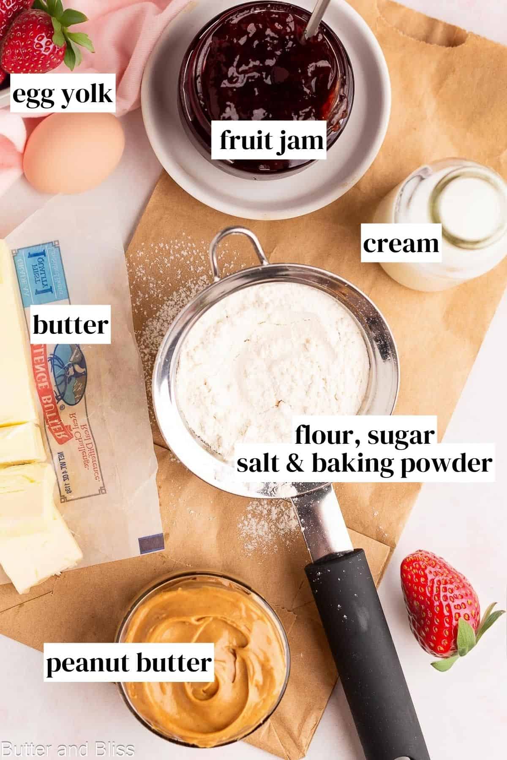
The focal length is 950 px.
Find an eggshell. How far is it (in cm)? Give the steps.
Pixel: (73, 152)
Edge pixels: (24, 172), (122, 131)
Apparent size = sqrt((122 - 24)^2 + (172 - 131)^2) = 106 px
True size: about 5.4 cm
Distance = focal length * true size / apparent size = 950 * 5.4 / 106 = 48.4 cm
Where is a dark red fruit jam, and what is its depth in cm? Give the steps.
Pixel: (267, 69)
Edge pixels: (203, 61), (338, 75)
Apparent size = sqrt((338 - 203)^2 + (75 - 61)^2) = 136 px
True size: about 6.3 cm
Distance = focal length * true size / apparent size = 950 * 6.3 / 136 = 44.0 cm
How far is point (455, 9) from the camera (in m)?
0.516
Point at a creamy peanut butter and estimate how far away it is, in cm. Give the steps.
Pixel: (233, 661)
Edge pixels: (208, 576), (218, 743)
Apparent size = sqrt((218 - 208)^2 + (743 - 576)^2) = 167 px
True size: about 8.2 cm
Distance = focal length * true size / apparent size = 950 * 8.2 / 167 = 46.6 cm
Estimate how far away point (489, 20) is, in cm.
51.6
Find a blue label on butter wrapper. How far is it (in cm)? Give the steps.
Pixel: (40, 274)
Edge pixels: (35, 245), (46, 302)
Apparent size = sqrt((46 - 35)^2 + (302 - 245)^2) = 58 px
True size: about 3.1 cm
Distance = focal length * true size / apparent size = 950 * 3.1 / 58 = 50.8 cm
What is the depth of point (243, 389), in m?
0.463
